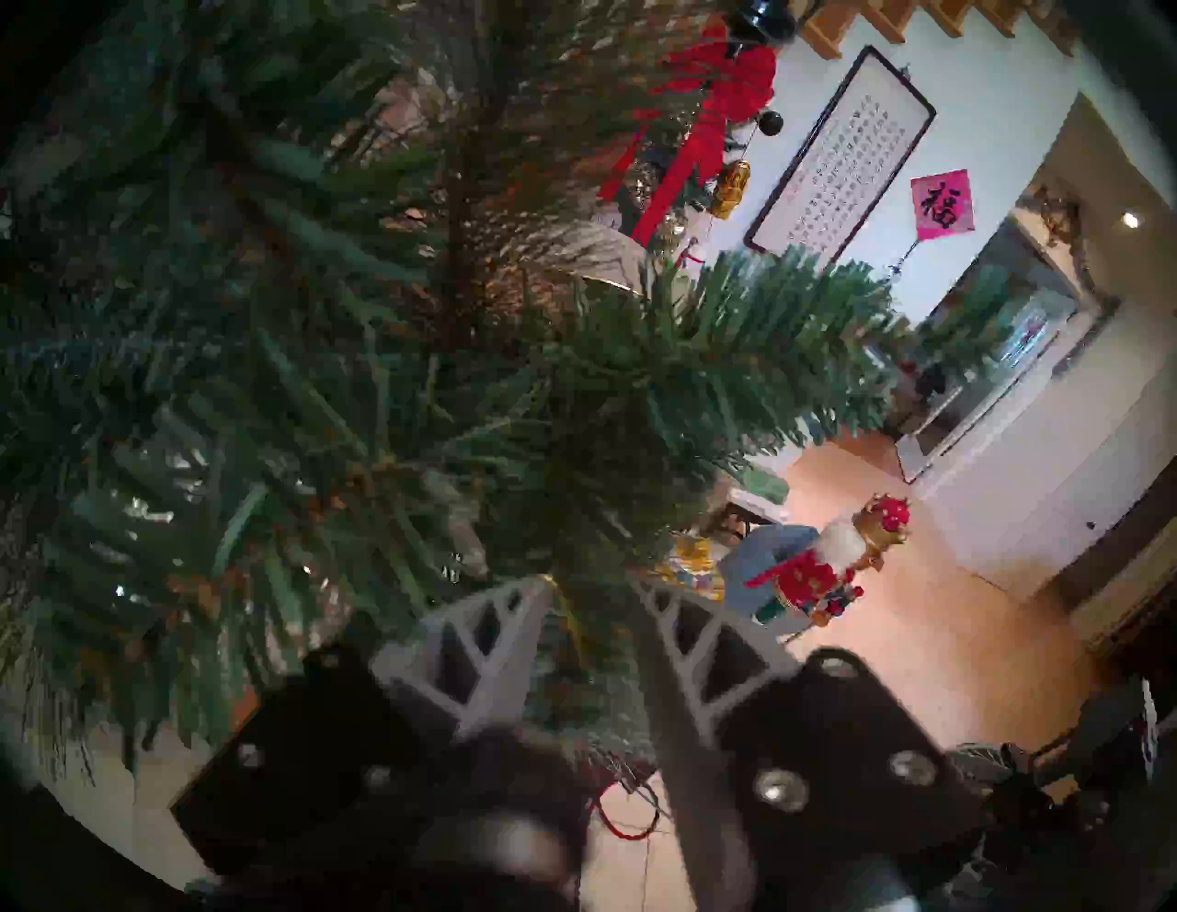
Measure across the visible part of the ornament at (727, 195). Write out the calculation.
Actual size ≈ 12.3 cm
Endpoints: (719, 218), (742, 159)
Size in pixels = √((742 − 719)² + (218 − 159)²) = 63 px
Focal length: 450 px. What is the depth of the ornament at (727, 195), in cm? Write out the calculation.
Depth = focal length × actual size / size in pixels = 450 × 12.3 / 63 = 87.9 cm
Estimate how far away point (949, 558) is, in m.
3.021
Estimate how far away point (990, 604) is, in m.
2.861
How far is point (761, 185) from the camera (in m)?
1.277
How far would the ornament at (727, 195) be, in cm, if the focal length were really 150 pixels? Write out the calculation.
Depth = focal length × actual size / size in pixels = 150 × 12.3 / 63 = 29.3 cm
